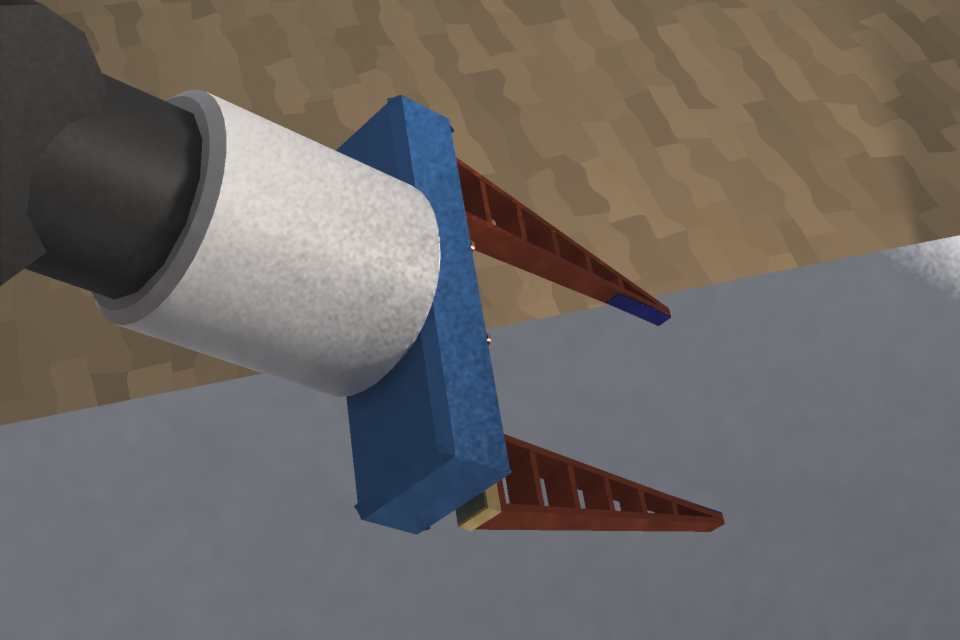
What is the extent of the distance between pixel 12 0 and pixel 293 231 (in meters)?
0.09

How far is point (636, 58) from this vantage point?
2.72 m

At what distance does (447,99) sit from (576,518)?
221.7cm

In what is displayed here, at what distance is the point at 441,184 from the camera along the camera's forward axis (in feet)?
1.48

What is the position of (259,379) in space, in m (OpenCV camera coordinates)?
(-0.134, 0.036, 0.910)

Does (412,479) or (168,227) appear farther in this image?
(412,479)

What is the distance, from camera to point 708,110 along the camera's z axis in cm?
260.1

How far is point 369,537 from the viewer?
822mm

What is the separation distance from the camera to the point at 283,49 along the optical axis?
2.72 metres

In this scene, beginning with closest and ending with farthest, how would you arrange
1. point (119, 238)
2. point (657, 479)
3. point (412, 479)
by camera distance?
point (119, 238), point (412, 479), point (657, 479)

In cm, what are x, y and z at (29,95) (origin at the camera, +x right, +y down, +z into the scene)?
(-10.0, -5.0, 33.3)

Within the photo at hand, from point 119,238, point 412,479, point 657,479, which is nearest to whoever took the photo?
point 119,238

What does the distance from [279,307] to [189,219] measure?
34 millimetres

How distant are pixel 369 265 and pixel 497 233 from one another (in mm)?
100

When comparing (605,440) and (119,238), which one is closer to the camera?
(119,238)

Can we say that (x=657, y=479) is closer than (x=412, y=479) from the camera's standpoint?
No

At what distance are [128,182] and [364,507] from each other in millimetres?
112

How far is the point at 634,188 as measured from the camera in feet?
7.99

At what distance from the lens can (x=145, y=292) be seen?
0.37m

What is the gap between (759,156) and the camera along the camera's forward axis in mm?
2506

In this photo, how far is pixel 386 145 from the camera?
1.488 feet

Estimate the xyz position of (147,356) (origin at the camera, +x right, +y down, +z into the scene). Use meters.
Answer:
(-0.472, 0.052, 2.129)

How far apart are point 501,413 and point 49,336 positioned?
1413mm
